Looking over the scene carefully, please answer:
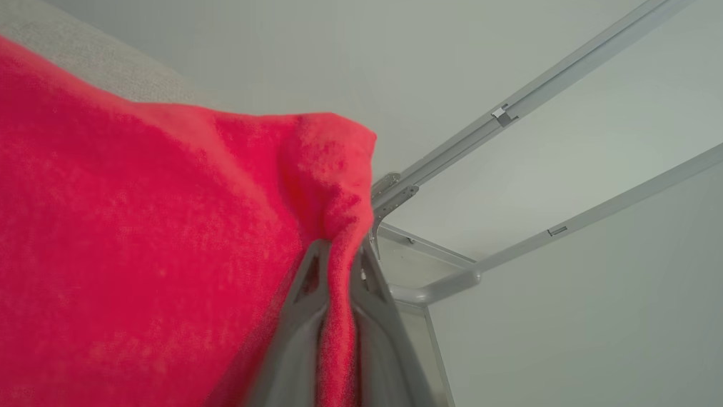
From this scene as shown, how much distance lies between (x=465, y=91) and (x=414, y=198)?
0.305 metres

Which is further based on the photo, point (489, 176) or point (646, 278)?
point (489, 176)

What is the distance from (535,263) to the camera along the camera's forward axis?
2.241 ft

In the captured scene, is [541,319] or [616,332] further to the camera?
[541,319]

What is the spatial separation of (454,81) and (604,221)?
353 millimetres

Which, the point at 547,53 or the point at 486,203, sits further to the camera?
the point at 486,203

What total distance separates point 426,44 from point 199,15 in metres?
0.349

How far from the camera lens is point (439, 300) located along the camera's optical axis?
0.819 metres

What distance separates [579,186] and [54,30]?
1075 millimetres

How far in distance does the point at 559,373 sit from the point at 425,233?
1.743 feet

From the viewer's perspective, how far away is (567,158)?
85.7 cm

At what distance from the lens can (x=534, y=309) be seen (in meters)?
0.662

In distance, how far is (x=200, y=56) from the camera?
1.706 feet

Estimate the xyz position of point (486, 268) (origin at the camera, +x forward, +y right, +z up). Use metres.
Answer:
(0.760, 0.261, -0.138)

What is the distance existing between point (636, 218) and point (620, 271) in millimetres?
90

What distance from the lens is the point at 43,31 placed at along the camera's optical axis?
200mm

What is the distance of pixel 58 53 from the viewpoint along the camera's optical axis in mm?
200

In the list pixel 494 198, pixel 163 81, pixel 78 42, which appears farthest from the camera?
pixel 494 198

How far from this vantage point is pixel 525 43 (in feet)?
2.042

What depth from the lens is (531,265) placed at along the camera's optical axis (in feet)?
2.254

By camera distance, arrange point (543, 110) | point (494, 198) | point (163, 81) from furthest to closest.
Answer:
point (494, 198)
point (543, 110)
point (163, 81)

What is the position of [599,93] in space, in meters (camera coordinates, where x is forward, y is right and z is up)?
(0.715, 0.459, 0.212)

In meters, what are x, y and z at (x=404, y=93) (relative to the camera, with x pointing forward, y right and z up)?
(0.655, 0.076, 0.201)
